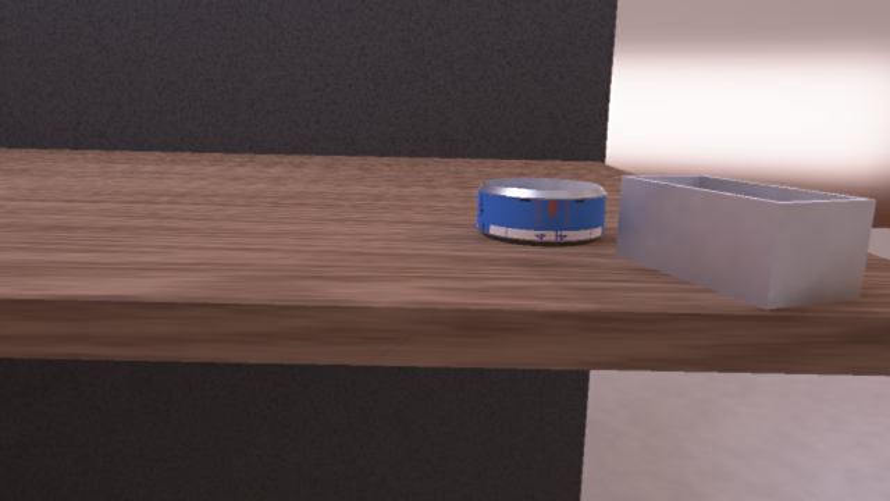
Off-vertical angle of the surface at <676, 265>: 0°
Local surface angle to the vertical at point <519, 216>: 0°
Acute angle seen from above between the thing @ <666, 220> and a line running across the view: 70°
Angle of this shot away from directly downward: 78°
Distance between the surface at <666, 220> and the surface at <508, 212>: 4 in
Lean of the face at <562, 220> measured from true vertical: 0°
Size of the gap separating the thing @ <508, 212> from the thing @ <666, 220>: 1 in
